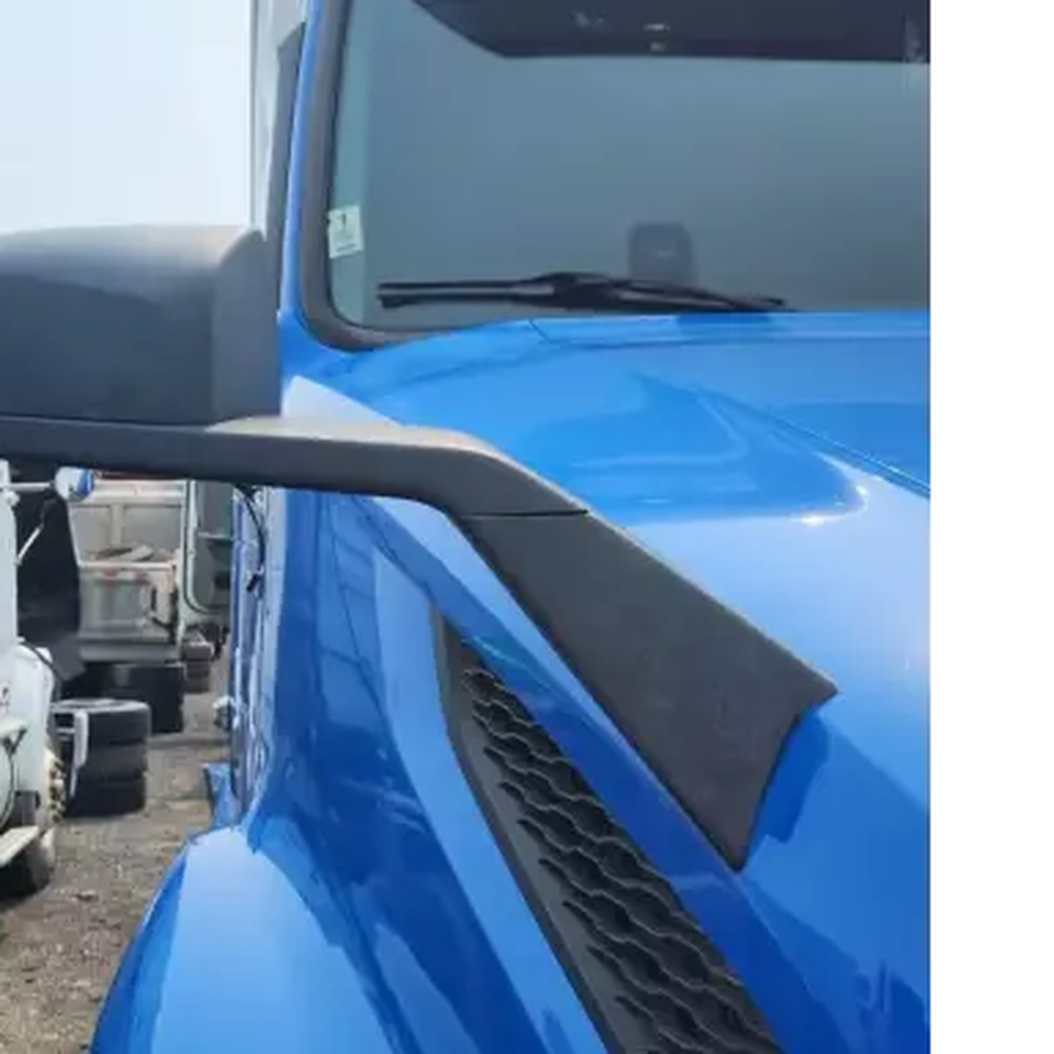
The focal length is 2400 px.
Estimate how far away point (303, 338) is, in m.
3.171
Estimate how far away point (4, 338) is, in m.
2.141
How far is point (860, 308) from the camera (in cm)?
293.2
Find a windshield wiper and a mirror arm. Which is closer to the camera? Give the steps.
Windshield wiper: at (580, 295), depth: about 297.5 cm
Mirror arm: at (544, 566), depth: about 210.7 cm
Depths: 210.7 < 297.5
Closer: mirror arm
